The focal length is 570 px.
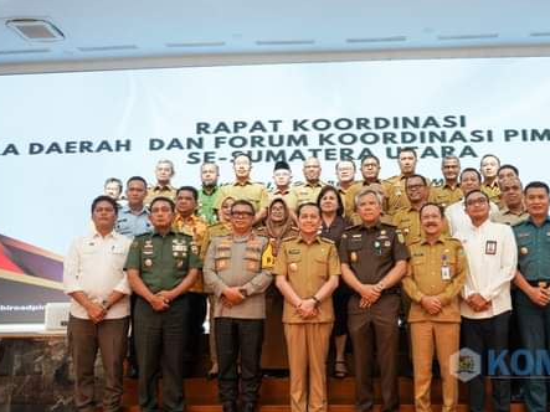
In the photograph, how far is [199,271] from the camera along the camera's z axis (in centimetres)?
372

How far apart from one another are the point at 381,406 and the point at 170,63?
4967 millimetres

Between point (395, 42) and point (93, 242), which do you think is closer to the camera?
point (93, 242)

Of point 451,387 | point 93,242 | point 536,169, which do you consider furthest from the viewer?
point 536,169

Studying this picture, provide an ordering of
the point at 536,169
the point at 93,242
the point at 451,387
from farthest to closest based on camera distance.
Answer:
the point at 536,169, the point at 93,242, the point at 451,387

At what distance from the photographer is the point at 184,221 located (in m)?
4.30

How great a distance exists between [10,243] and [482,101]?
5586 millimetres

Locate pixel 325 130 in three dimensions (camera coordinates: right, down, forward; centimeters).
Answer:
(59, -86, 643)

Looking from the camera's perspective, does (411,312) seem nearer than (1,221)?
Yes

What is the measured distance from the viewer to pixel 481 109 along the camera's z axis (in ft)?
20.3

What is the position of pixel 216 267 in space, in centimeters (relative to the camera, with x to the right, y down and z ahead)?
(-36, 38, 358)

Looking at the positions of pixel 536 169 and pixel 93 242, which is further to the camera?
pixel 536 169

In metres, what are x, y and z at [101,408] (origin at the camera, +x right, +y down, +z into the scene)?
(-1.08, 1.27, 3.67)

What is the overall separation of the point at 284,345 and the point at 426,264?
117cm

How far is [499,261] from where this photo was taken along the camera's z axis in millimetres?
3267

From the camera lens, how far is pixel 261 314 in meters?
3.45

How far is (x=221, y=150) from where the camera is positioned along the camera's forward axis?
6.54m

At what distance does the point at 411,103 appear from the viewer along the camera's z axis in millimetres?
6327

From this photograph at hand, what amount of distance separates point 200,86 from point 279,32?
45.2 inches

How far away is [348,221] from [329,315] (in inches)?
31.3

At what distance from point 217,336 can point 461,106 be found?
4.18 metres

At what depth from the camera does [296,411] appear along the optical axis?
10.7 ft

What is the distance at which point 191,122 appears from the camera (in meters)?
6.65
